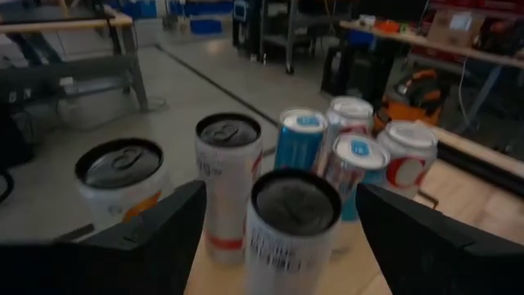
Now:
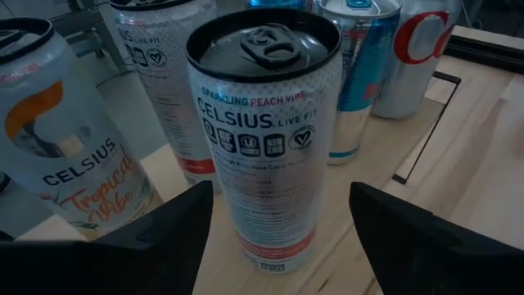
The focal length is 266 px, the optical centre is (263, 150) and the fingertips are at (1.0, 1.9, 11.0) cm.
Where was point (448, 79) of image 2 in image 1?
[430, 197]
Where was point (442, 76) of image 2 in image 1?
[425, 196]
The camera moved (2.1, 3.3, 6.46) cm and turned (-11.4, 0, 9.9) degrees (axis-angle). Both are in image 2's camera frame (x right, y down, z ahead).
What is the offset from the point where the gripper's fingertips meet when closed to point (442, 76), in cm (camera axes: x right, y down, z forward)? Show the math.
In image 1: (425, 196)
Lens distortion: small
With the camera's turn undone = (425, 196) rotated by (11.4, 0, -9.9) degrees = (425, 115)
Disparity in y = 115 - 76 = 39 px
Pixels from centre = 115 - 150 = -35 px
Depth = (focal length * move down - pixels from centre * move ahead) / disparity = (266 * 3.3 - (-35) * 6.46) / 39 = (877.8 - (-226.1)) / 39 = 1103.9 / 39 = 28.3 cm
Right of the camera: about 19.3 cm
Down from the camera: about -7.9 cm
Offset = (right, down, depth) - fingertips = (19.3, -7.9, 28.3) - (1.0, 1.9, 11.0) = (18.3, -9.8, 17.3) cm
If I closed now, would that point be between the fingertips? no
